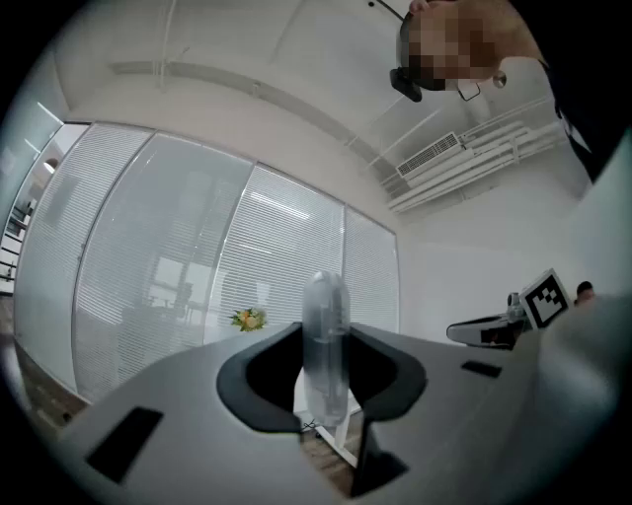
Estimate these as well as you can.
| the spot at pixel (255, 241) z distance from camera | 108.4 centimeters. |
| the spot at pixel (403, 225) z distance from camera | 236.7 centimeters. |
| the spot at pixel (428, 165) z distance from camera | 149.8 centimeters. |
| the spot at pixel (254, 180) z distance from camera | 118.3 centimeters. |
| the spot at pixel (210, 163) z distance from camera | 99.2 centimeters. |
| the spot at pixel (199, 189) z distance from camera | 92.1 centimeters. |
